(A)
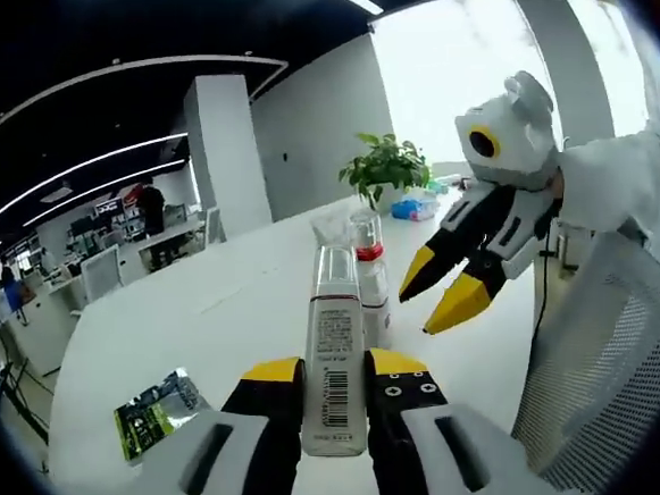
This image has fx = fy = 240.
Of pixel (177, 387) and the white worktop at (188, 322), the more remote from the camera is the white worktop at (188, 322).
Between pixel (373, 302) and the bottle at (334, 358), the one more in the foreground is the bottle at (334, 358).
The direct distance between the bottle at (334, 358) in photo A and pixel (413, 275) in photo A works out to 106 mm.
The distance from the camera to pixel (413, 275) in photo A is 181 mm.
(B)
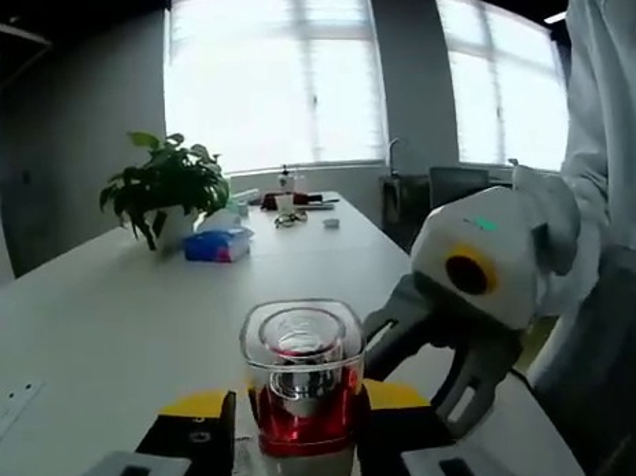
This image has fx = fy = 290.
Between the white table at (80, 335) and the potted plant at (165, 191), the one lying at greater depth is the potted plant.
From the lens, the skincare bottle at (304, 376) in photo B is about 74 mm away.
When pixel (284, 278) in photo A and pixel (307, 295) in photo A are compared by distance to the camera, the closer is pixel (307, 295) in photo A.
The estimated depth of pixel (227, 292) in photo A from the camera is 552 mm.
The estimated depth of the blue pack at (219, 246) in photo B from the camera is 634 mm.
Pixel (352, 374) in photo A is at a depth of 96 mm.
